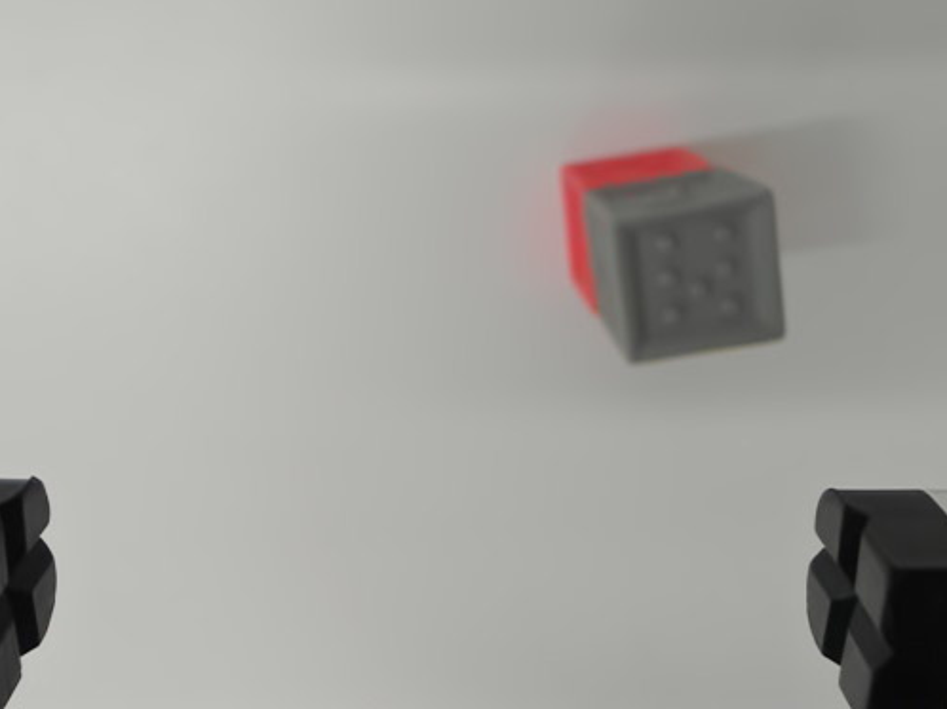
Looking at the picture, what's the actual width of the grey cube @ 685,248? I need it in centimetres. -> About 6.4 centimetres.
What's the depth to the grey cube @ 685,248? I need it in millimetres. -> Somewhere near 329 millimetres.
